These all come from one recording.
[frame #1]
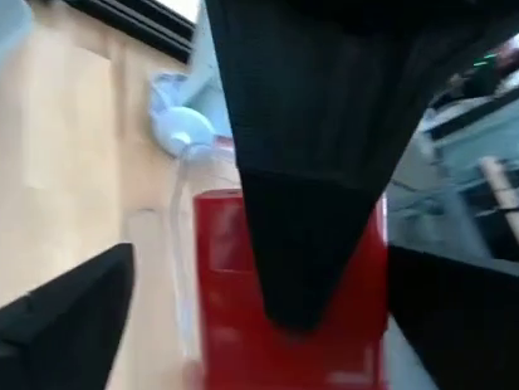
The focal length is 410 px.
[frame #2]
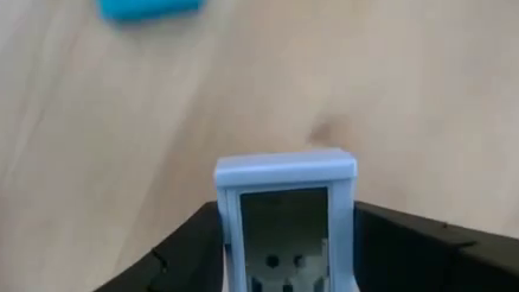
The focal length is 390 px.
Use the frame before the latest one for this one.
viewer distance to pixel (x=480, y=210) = 2969 millimetres
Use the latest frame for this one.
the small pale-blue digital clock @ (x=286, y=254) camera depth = 98 millimetres
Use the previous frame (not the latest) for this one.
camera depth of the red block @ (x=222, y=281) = 99 millimetres
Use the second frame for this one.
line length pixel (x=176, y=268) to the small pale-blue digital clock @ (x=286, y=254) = 39 millimetres
